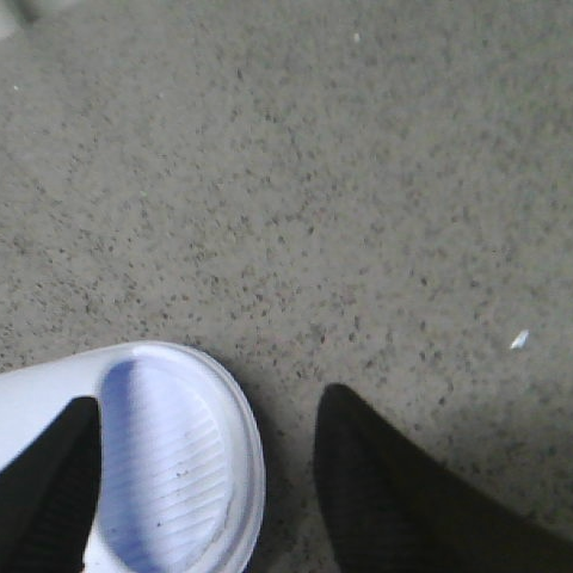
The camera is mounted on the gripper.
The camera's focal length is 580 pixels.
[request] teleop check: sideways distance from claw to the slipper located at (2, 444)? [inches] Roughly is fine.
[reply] left 3
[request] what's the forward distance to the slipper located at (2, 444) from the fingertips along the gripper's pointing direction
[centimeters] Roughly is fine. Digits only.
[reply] 6
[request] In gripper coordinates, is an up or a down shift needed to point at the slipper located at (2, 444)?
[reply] down
